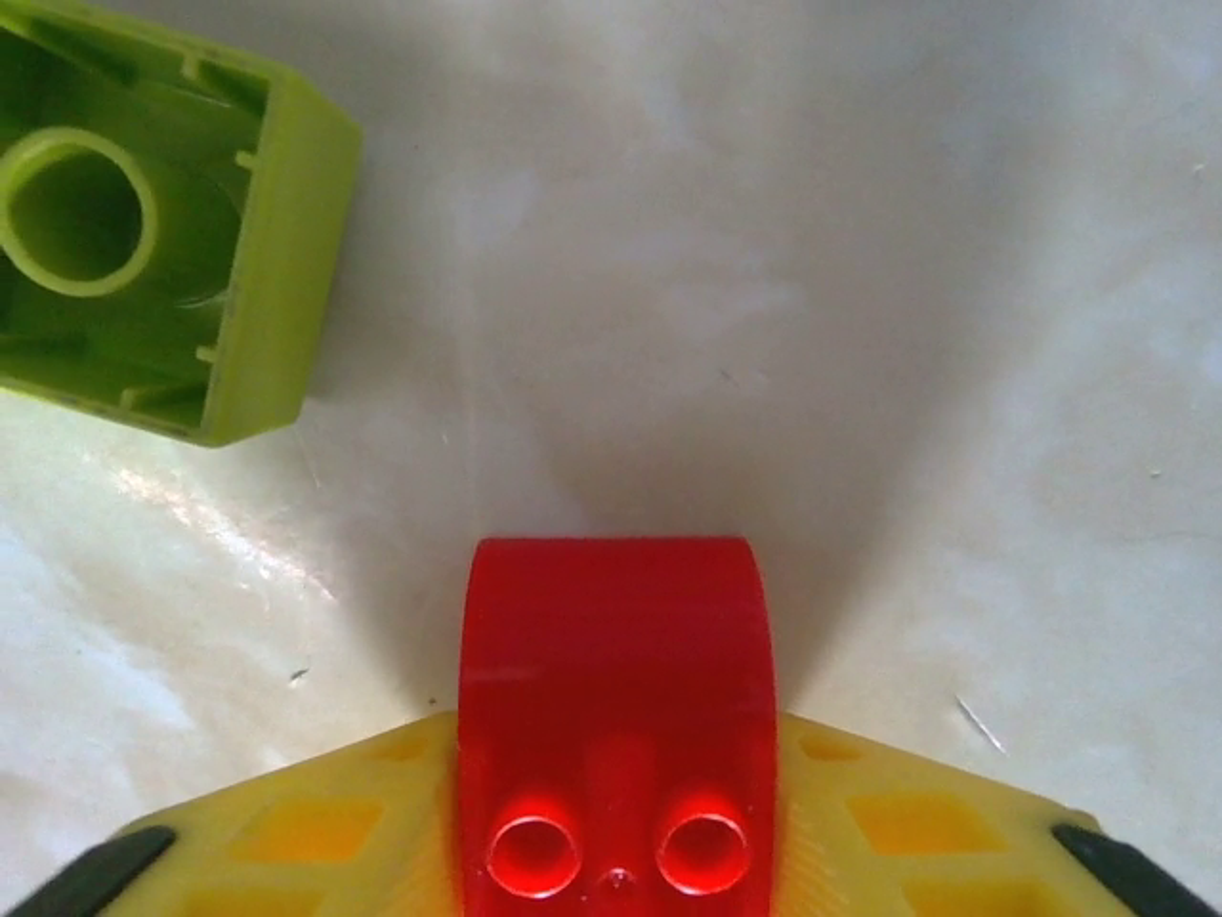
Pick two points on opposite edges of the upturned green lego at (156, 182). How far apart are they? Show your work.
Physical size: about 3.2 cm
Opposite edges: (99, 412), (193, 38)
Size in the image = sqrt((193 - 99)^2 + (412 - 38)^2) = 386 px
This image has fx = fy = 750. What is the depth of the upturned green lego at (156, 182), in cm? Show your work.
Depth = focal length * physical size / size in the image = 750 * 3.2 / 386 = 6.2 cm
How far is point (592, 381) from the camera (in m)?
0.086
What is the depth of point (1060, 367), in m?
0.087
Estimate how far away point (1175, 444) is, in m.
0.089
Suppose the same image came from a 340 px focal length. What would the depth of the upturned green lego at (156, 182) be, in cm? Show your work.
Depth = focal length * physical size / size in the image = 340 * 3.2 / 386 = 2.8 cm
